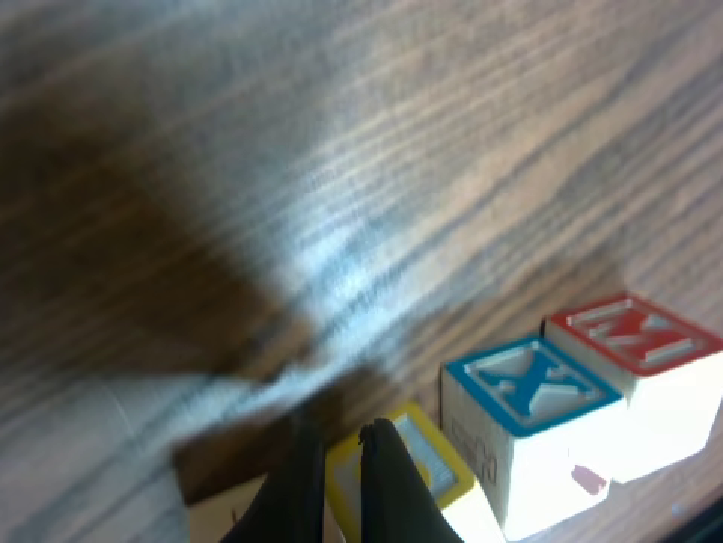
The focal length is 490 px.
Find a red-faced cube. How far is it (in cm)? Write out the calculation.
Pixel: (654, 353)
Edge pixels: (617, 294), (694, 453)
Size in pixels = √((694 − 617)² + (453 − 294)²) = 177 px
Physical size ≈ 4.3 cm
Depth = focal length × physical size ÷ size in pixels = 490 × 4.3 ÷ 177 = 11.9 cm
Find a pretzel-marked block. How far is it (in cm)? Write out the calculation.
Pixel: (533, 412)
Edge pixels: (501, 345), (579, 512)
Size in pixels = √((579 − 501)² + (512 − 345)²) = 184 px
Physical size ≈ 4.2 cm
Depth = focal length × physical size ÷ size in pixels = 490 × 4.2 ÷ 184 = 11.2 cm
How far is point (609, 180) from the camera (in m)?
0.117
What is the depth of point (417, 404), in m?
0.124
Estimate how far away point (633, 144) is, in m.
0.116
